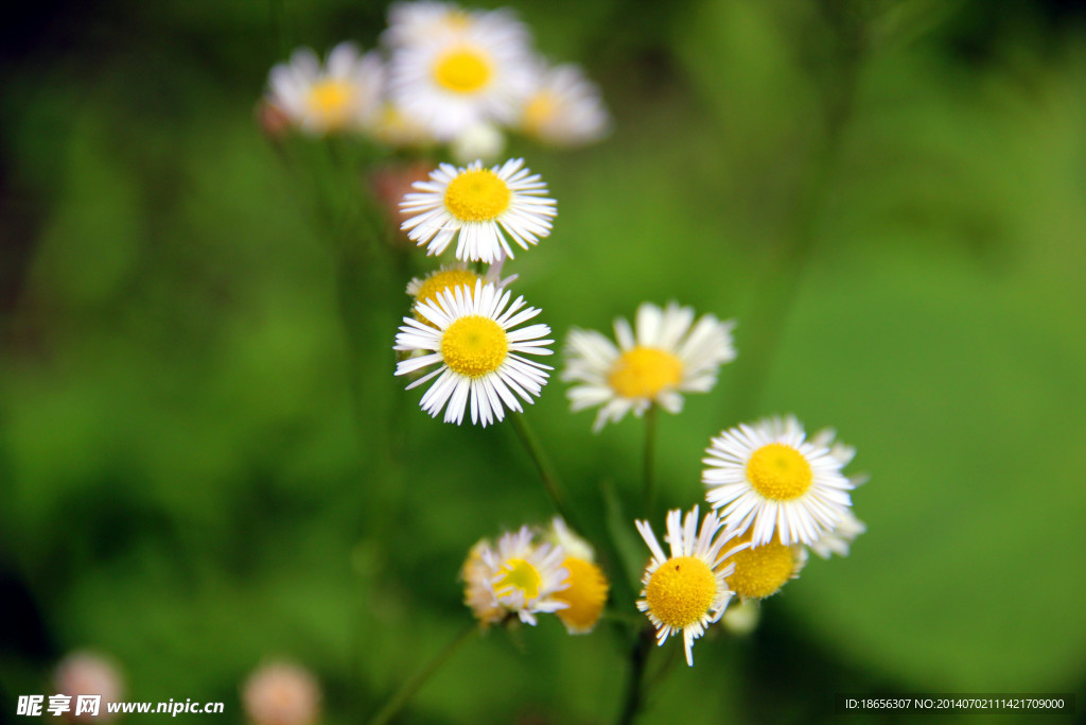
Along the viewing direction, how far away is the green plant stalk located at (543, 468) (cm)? 9.4 centimeters
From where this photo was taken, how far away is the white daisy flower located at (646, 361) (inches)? 4.3 inches
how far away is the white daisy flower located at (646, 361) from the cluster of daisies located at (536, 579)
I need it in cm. 2.7 centimeters
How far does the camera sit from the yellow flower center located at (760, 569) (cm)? 9.2 centimeters
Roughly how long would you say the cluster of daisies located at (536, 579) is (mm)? 13 millimeters
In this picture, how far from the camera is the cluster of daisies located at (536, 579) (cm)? 9.3 centimeters
